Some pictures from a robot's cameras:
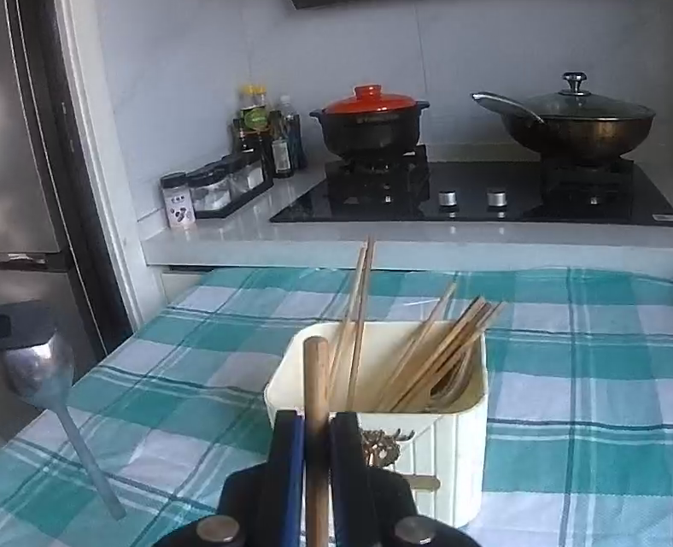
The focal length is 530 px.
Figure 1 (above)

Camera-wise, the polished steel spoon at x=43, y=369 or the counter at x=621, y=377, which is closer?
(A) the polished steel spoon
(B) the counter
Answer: A
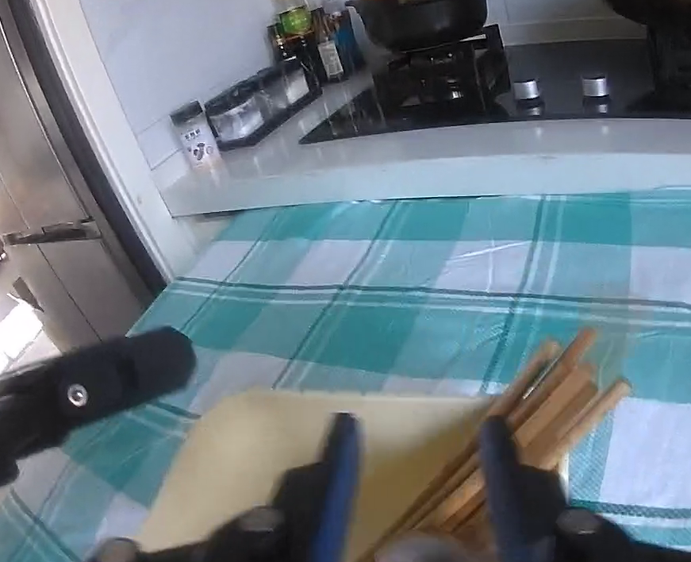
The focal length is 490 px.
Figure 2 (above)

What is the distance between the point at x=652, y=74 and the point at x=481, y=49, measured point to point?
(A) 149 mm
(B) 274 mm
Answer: B
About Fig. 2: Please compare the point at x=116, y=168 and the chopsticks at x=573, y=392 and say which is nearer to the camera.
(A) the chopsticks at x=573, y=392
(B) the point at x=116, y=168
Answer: A
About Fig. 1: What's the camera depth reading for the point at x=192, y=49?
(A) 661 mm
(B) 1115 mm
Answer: B
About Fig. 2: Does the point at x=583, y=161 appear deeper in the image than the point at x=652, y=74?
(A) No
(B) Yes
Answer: A
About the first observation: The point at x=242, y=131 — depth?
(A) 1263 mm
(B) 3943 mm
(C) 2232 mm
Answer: A
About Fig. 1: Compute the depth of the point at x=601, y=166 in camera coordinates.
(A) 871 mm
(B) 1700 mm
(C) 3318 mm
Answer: A
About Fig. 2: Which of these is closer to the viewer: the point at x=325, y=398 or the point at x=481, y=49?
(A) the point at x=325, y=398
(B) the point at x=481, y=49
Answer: A
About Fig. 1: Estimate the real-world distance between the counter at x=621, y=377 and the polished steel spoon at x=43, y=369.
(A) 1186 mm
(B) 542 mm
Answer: B
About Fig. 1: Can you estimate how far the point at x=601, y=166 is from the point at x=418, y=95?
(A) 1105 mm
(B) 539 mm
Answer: B
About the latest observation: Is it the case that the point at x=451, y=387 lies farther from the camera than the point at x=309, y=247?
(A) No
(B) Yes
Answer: A
